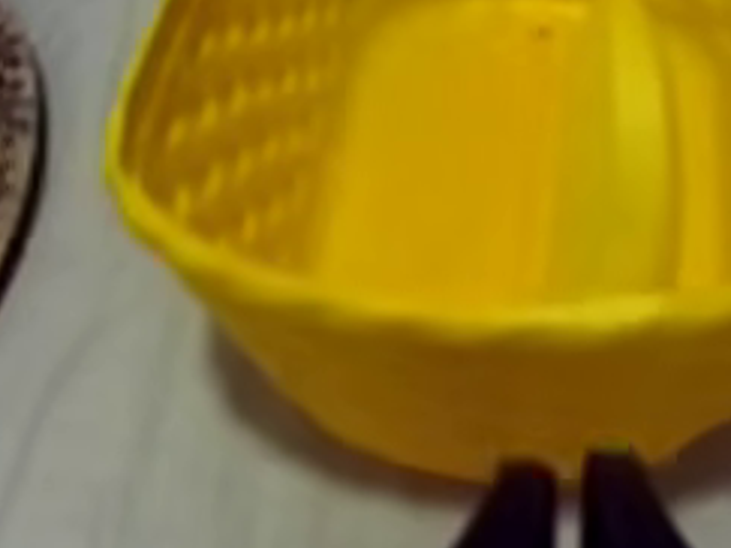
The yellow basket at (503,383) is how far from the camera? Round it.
Estimated at 0.24 m.
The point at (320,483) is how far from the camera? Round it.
Estimated at 0.32 m.
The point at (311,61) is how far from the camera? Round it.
Estimated at 0.37 m.
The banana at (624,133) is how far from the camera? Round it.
Estimated at 0.38 m.
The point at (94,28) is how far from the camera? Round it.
Estimated at 0.44 m.
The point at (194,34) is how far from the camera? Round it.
Estimated at 0.30 m.
